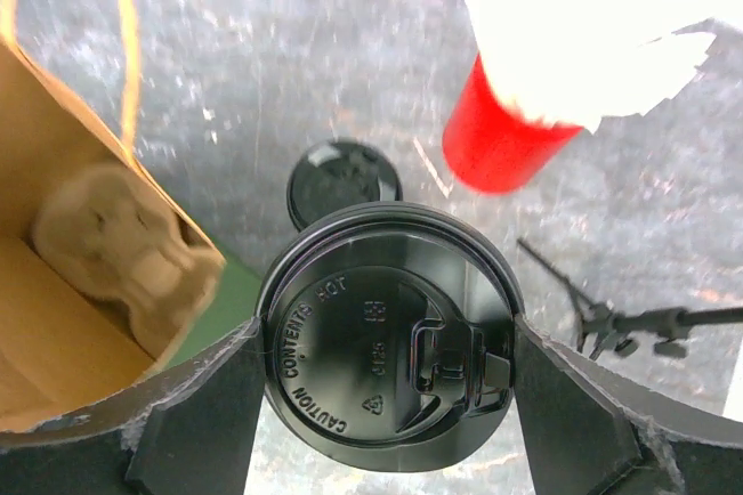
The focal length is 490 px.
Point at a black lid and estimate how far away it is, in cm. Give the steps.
Position in the image: (345, 176)
Endpoints: (288, 193), (390, 163)
Apparent size = √((390 - 288)² + (193 - 163)²) = 106 px
True size ≈ 8.0 cm
Distance from the camera = focal length · true size / apparent size = 490 · 8.0 / 106 = 37.0 cm
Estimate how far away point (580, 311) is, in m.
0.484
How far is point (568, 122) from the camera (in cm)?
34.7
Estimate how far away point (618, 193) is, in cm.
52.7
